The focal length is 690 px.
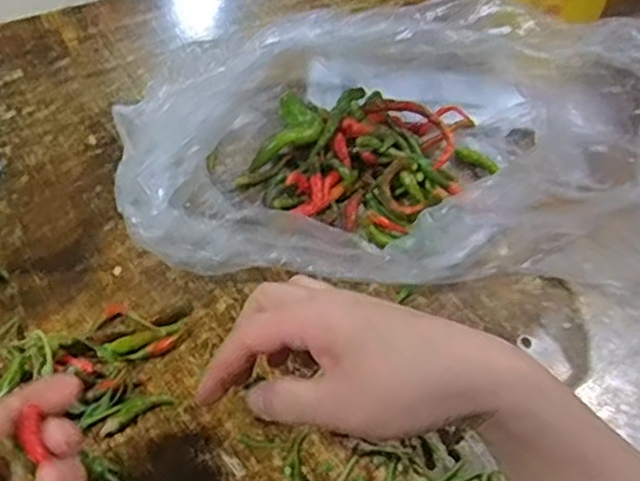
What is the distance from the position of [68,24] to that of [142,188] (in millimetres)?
290

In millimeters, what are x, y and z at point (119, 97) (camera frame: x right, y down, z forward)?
(-173, -124, 584)

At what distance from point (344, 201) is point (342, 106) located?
0.083 metres

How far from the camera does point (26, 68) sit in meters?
0.590

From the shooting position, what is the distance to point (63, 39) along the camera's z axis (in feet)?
2.043

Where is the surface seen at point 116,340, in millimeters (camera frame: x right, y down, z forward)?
(-128, 63, 423)

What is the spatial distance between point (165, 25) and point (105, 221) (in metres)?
0.253

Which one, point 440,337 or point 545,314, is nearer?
point 440,337

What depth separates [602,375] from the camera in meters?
0.458

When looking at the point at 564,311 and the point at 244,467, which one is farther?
the point at 564,311

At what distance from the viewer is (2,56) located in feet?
1.953

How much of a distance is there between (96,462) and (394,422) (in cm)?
16.9

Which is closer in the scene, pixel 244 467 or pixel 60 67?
pixel 244 467

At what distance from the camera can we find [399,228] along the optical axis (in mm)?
512

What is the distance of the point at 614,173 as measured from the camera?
0.439 m

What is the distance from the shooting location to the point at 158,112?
0.426m

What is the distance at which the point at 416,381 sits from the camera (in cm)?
30.0

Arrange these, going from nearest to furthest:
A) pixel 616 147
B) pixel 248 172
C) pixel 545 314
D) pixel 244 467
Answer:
1. pixel 244 467
2. pixel 616 147
3. pixel 545 314
4. pixel 248 172

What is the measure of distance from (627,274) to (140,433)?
34.2 cm

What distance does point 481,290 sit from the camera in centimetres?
49.0

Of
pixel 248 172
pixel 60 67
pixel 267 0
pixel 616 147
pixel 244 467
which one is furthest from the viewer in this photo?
pixel 267 0

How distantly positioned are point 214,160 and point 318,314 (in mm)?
261

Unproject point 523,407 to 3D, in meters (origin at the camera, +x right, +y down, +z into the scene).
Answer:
(0.086, 0.071, 0.301)
